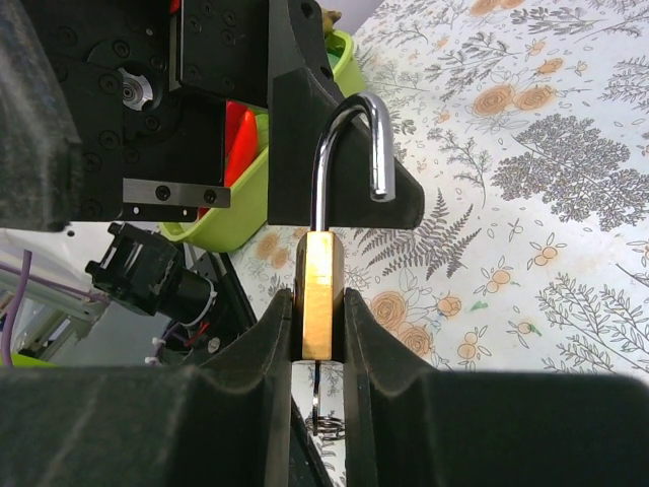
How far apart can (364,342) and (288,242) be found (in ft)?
1.287

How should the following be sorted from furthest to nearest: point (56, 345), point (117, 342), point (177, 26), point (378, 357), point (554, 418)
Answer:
point (56, 345)
point (117, 342)
point (177, 26)
point (378, 357)
point (554, 418)

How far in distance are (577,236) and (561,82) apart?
164 mm

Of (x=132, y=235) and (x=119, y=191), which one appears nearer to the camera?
(x=119, y=191)

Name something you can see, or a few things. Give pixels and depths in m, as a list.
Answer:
- gold lock (319, 264): 0.122 m

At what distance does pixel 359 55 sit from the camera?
2.053 feet

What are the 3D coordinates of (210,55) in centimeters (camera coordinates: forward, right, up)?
(15.0, -4.3, 7.3)

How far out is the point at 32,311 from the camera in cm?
89.3

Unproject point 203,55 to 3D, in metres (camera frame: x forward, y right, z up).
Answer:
(0.148, -0.045, 0.072)

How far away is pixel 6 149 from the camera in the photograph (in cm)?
5.4

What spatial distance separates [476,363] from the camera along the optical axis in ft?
0.898

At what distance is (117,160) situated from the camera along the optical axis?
13.1 centimetres

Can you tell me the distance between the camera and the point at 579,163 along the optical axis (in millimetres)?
302

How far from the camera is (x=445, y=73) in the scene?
46.3cm

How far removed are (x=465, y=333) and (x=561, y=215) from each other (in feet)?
0.365

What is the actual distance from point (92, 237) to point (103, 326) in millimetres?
370

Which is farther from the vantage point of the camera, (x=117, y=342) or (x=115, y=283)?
(x=117, y=342)

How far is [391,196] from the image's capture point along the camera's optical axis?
0.378 feet
